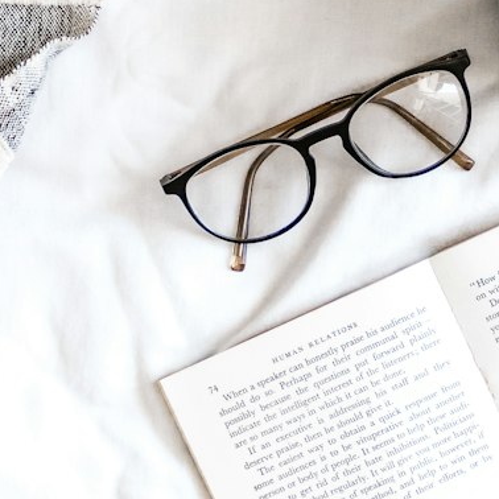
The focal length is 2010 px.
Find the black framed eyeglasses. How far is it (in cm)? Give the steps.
Location: (289, 169)
Endpoints: (189, 213), (469, 90)
Apparent size = sqrt((469 - 189)^2 + (213 - 90)^2) = 306 px
Real size ≈ 13.1 cm
Distance = focal length * real size / apparent size = 2010 * 13.1 / 306 = 86.0 cm
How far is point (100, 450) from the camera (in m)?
0.853
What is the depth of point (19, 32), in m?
0.844
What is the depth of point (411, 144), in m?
0.865
